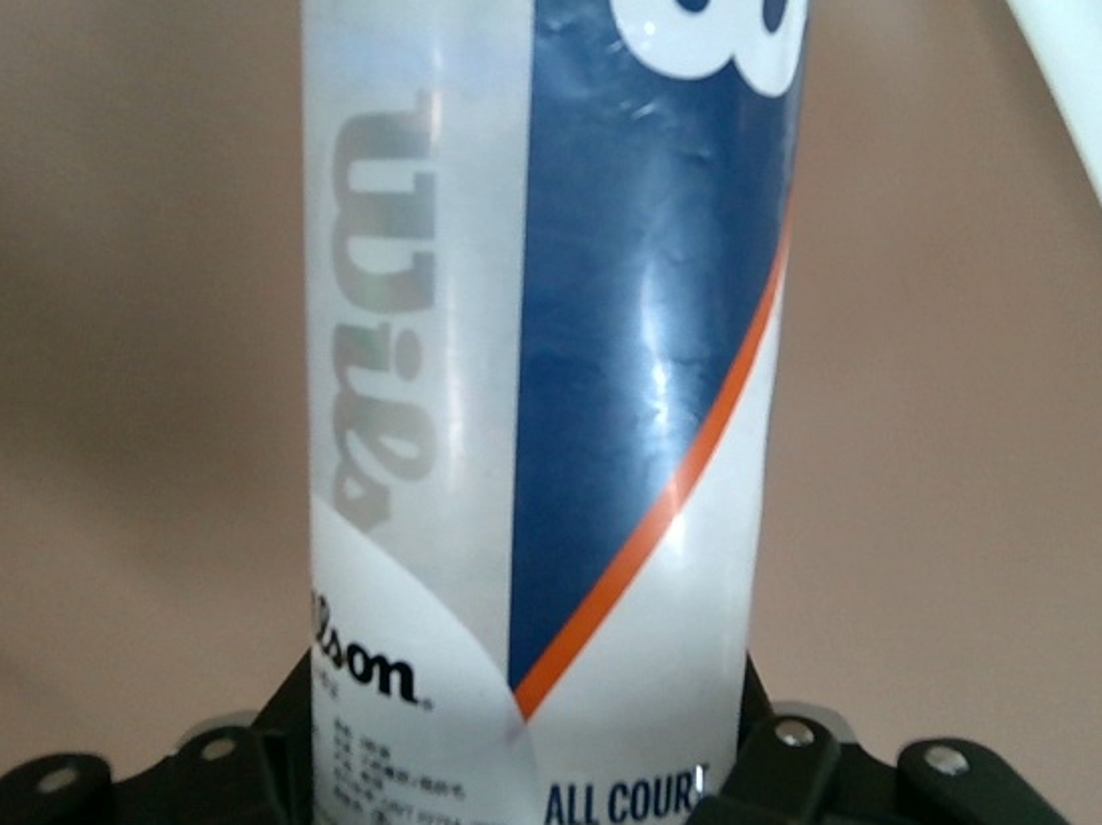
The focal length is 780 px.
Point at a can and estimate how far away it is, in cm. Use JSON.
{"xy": [551, 73], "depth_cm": 8.1}
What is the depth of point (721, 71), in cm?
8.6
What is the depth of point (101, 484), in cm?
26.4
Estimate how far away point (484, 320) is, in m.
0.09
